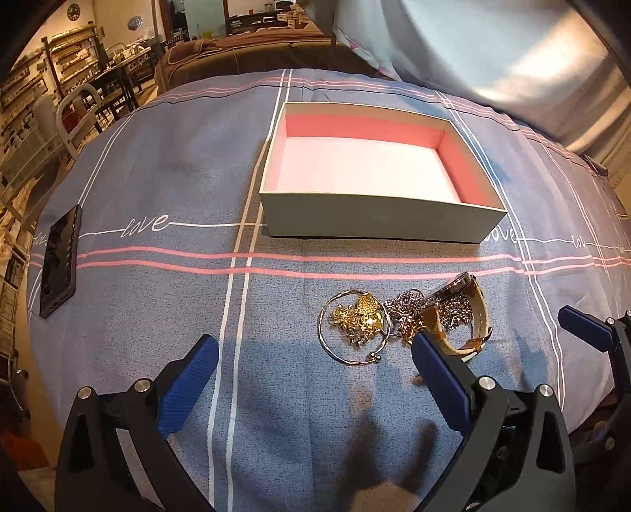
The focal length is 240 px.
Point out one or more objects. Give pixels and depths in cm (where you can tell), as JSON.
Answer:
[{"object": "black phone", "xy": [59, 268]}, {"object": "thin silver bangle", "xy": [351, 357]}, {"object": "open box", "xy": [379, 217], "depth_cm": 16.9}, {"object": "grey pillow", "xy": [493, 51]}]

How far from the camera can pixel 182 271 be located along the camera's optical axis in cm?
17.5

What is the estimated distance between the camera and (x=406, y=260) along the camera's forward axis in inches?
7.38

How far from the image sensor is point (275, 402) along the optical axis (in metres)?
0.133

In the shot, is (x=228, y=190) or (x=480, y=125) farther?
(x=480, y=125)

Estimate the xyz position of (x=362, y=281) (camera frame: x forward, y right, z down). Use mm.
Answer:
(179, 35, 12)

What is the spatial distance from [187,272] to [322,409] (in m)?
0.143

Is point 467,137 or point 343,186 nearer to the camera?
point 343,186

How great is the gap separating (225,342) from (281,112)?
0.707ft

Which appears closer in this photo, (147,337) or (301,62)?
(147,337)

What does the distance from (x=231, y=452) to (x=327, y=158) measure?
0.274 metres

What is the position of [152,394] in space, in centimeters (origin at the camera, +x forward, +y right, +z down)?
(6.1, -5.7, 4.5)

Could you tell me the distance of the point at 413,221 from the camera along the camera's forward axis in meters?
0.172

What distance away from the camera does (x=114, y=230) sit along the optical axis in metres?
0.195

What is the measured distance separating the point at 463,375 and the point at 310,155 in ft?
0.793

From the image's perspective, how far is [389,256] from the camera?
0.188 meters

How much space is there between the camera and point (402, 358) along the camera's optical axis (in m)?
0.150

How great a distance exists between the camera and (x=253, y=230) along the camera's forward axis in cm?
19.7
